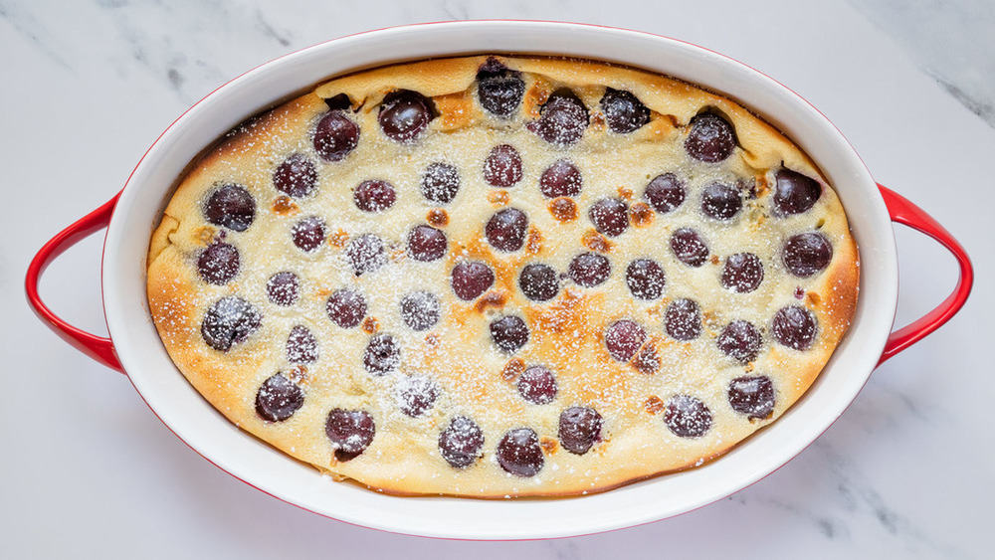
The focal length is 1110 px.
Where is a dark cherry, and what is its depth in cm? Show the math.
Location: (229, 322)
Edge pixels: (203, 337), (255, 308)
Size in the image = sqrt((255 - 203)^2 + (337 - 308)^2) = 60 px
True size: about 2.4 cm
Distance from the camera = focal length * true size / size in the image = 1110 * 2.4 / 60 = 44.4 cm
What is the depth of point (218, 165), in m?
0.449
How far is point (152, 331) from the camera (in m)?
0.453
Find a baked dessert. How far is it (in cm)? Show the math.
Location: (501, 275)
Edge pixels: (148, 280), (855, 275)
Size in the image = sqrt((855 - 148)^2 + (280 - 275)^2) = 707 px
True size: about 28.8 cm
Distance from the camera = focal length * true size / size in the image = 1110 * 28.8 / 707 = 45.2 cm
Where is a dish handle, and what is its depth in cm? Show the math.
Location: (951, 300)
Edge pixels: (921, 209), (927, 334)
Size in the image = sqrt((927 - 921)^2 + (334 - 209)^2) = 125 px
True size: about 4.8 cm
Distance from the camera = focal length * true size / size in the image = 1110 * 4.8 / 125 = 42.6 cm
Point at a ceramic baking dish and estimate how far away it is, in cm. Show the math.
Location: (493, 515)
Edge pixels: (26, 285), (966, 285)
Size in the image = 966 - 26 = 940 px
True size: about 36.8 cm
Distance from the camera = focal length * true size / size in the image = 1110 * 36.8 / 940 = 43.5 cm
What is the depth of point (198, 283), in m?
0.455
